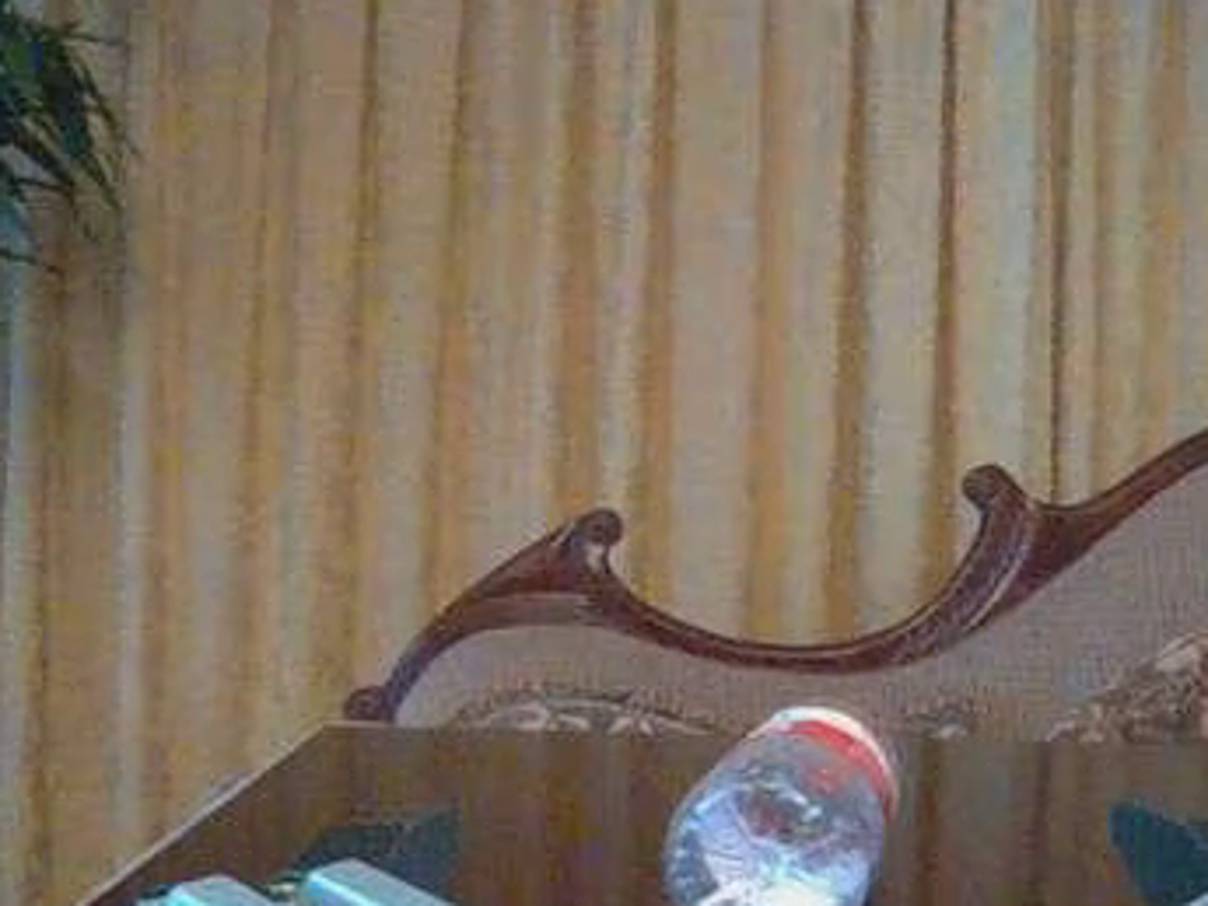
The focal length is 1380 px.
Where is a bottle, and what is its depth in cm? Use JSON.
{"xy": [782, 830], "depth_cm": 41.8}
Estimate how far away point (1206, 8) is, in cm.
255.4
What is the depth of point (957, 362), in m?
2.486
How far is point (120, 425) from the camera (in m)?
2.445
